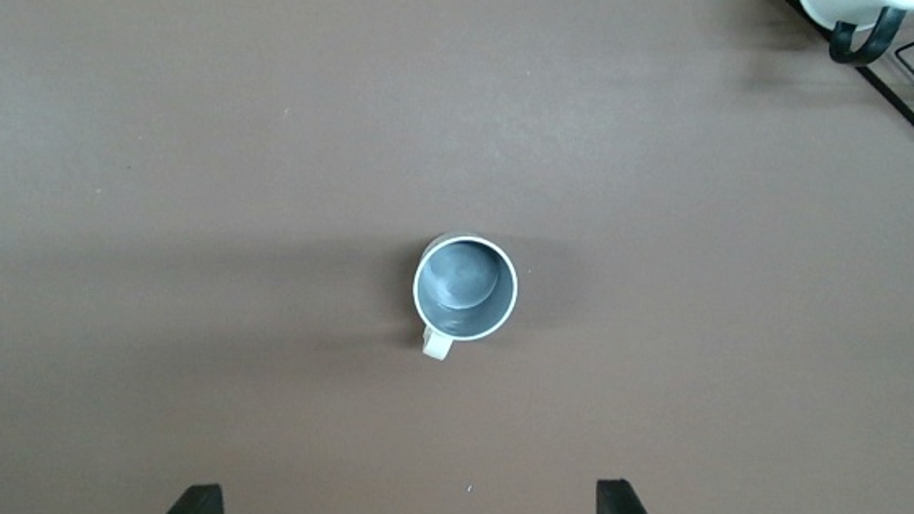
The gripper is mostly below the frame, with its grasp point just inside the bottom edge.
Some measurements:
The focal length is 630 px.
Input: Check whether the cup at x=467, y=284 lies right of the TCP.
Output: yes
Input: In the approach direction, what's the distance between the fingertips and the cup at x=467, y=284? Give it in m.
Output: 0.423 m
